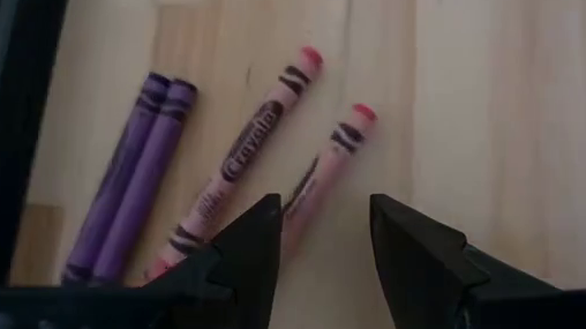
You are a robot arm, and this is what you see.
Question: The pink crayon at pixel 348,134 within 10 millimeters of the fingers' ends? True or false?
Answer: False

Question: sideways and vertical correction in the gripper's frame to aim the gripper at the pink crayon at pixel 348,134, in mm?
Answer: Right: 4 millimeters, up: 21 millimeters

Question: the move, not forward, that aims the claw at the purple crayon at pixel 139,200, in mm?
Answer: Left: 60 millimeters, up: 0 millimeters

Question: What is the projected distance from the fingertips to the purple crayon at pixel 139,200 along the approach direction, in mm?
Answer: 7 millimeters

